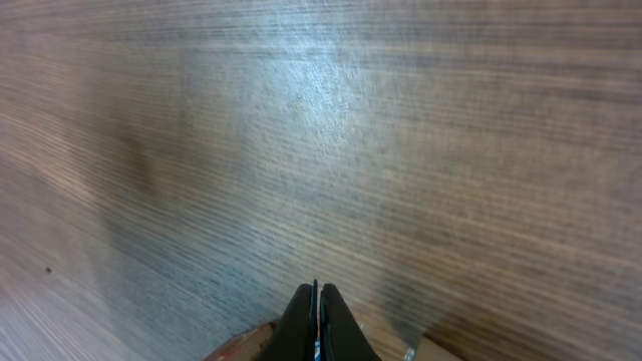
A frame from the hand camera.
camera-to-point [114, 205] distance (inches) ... 7.4
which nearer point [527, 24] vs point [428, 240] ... point [527, 24]
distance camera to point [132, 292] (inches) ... 7.6
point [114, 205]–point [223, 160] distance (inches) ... 3.7
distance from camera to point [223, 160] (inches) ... 5.5
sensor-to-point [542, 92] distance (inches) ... 3.2
